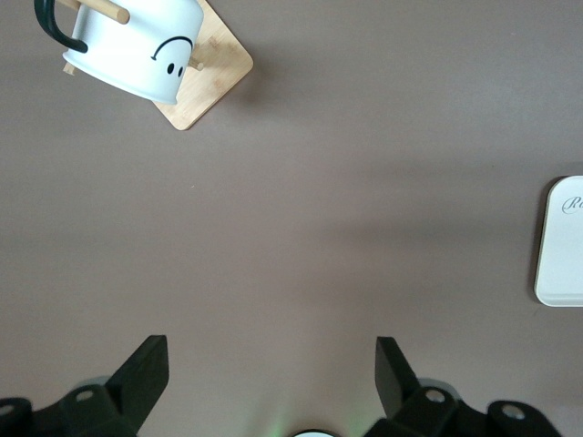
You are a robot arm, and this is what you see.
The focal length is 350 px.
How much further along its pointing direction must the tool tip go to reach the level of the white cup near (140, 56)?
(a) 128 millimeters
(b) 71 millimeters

a

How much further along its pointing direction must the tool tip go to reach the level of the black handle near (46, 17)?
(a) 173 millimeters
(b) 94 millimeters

b

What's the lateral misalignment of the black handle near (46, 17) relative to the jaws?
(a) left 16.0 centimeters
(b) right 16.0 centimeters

a

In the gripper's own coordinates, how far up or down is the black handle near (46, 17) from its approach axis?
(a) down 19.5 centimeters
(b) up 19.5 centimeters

b

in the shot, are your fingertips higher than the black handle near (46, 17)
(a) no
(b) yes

a

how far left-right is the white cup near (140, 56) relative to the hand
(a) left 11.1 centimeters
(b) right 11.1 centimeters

a

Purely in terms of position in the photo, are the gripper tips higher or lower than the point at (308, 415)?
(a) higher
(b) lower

a

